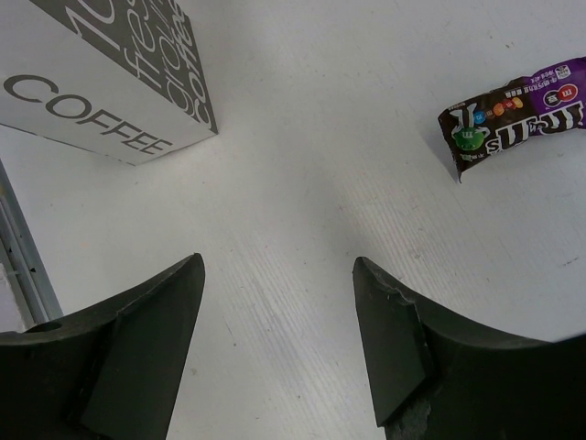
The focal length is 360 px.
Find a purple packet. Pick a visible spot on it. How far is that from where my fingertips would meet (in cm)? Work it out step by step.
Where the fingertips would meet: at (278, 265), depth ≈ 14.9 cm
Purple packet: at (540, 104), depth ≈ 26.1 cm
Forward = object depth - fingertip depth = 26.1 - 14.9 = 11.2 cm
Right of the fingertips ≈ 18.8 cm
Down from the fingertips ≈ -10.5 cm
Straight-line distance = √(forward² + right² + down²) = √(11.2² + 18.8² + (-10.5)²) = 24.3 cm
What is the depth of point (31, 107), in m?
0.214
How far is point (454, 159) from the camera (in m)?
0.280
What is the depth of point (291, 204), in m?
0.325
